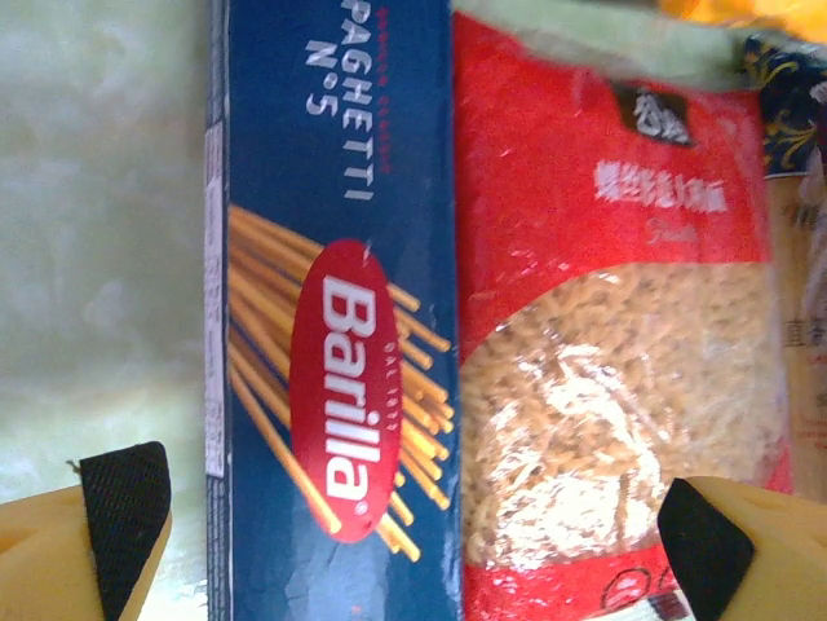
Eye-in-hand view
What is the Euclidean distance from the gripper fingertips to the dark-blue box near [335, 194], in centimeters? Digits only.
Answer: 8.3
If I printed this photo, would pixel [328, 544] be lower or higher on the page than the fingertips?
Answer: lower
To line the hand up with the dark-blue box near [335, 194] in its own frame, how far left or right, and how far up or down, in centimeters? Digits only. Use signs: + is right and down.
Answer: [-2.5, -3.0]
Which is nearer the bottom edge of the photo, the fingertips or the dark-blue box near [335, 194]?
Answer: the fingertips
